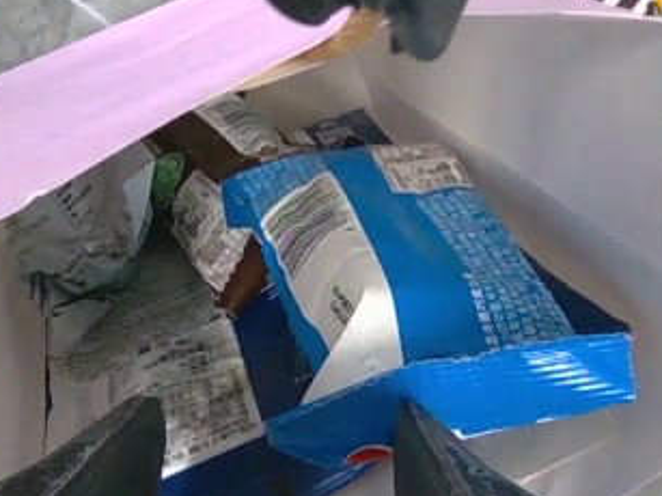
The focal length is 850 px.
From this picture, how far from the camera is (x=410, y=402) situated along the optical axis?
139 millimetres

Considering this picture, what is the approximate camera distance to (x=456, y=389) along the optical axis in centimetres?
14.3

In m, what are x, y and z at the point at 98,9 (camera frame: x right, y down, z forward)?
(-0.093, -0.095, 0.344)

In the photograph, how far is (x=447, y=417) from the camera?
14.6 centimetres

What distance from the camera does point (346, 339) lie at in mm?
145

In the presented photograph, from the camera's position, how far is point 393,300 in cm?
14.6

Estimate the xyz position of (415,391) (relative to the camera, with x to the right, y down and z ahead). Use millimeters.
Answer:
(14, 24, 141)

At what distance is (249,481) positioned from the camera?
169 mm

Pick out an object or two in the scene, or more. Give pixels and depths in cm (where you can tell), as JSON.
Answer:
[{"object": "brown bar", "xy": [201, 141]}, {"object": "blue-white packet", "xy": [432, 307], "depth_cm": 14.7}, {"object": "silver-grey packet", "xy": [85, 227]}, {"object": "dark blue chip bag", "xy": [238, 494], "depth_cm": 16.8}]

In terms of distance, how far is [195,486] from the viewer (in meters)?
0.17

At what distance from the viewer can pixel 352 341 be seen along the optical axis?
145 millimetres
